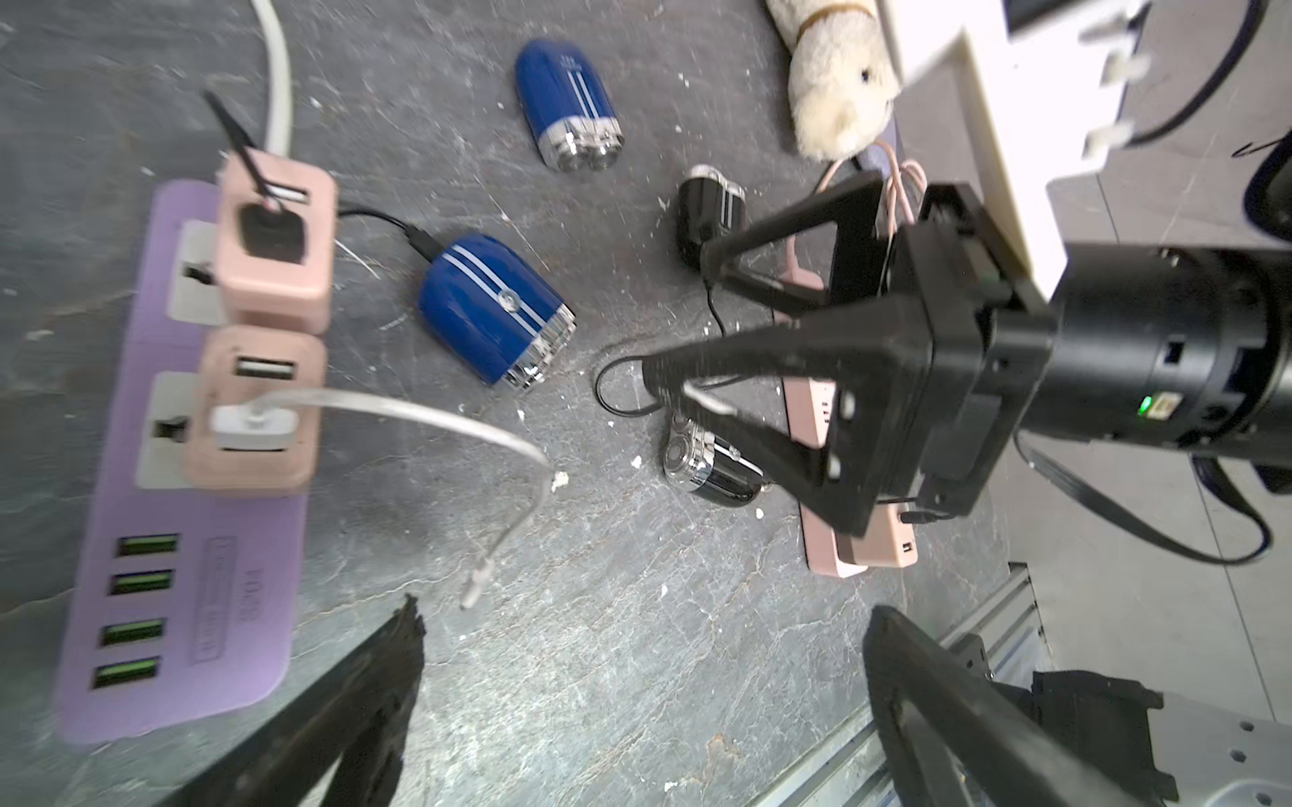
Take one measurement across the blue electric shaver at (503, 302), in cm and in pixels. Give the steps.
Physical span ≈ 5.3 cm
Edge pixels: (455, 354), (534, 271)
Apparent span = √((534 - 455)² + (354 - 271)²) = 115 px
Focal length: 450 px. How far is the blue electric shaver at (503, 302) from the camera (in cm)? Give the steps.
Distance = focal length × physical span / apparent span = 450 × 5.3 / 115 = 20.7 cm
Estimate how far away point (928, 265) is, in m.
0.118
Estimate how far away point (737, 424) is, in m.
0.143
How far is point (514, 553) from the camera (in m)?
0.221
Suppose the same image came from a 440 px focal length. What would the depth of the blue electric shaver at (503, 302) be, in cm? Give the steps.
Distance = focal length × physical span / apparent span = 440 × 5.3 / 115 = 20.3 cm
